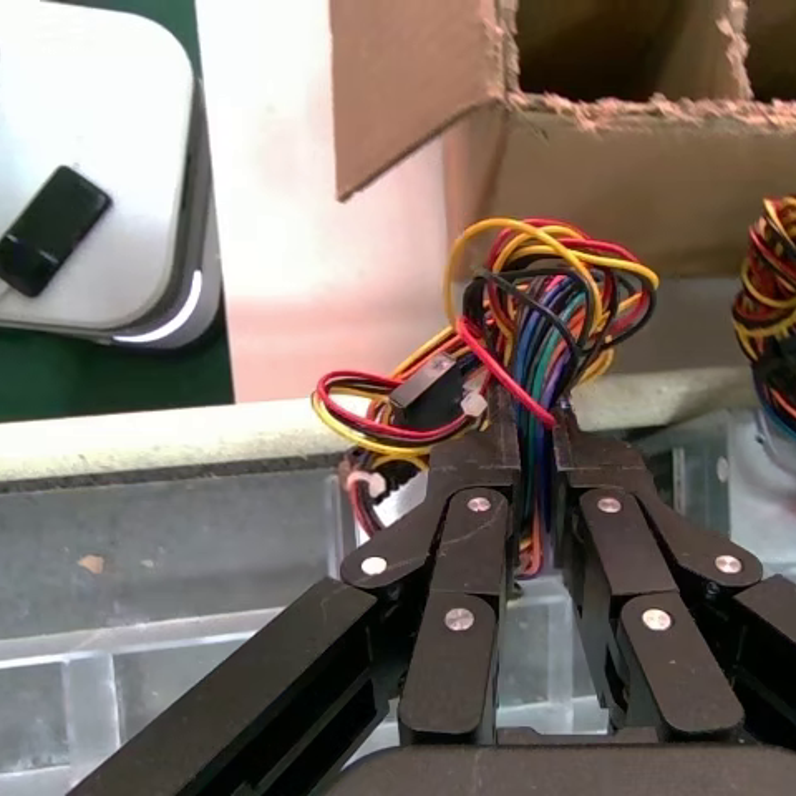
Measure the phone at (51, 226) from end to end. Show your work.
Real size ≈ 16.3 cm
Endpoints: (7, 282), (88, 181)
Size in the image = sqrt((88 - 7)^2 + (282 - 181)^2) = 129 px
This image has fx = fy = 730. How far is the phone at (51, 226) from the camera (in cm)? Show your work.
Distance from the camera = focal length * real size / size in the image = 730 * 16.3 / 129 = 92.2 cm
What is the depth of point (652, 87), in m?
0.371
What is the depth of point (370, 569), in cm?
10.2
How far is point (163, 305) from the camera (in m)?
0.972
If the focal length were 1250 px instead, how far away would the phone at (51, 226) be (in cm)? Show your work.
Distance from the camera = focal length * real size / size in the image = 1250 * 16.3 / 129 = 157.9 cm
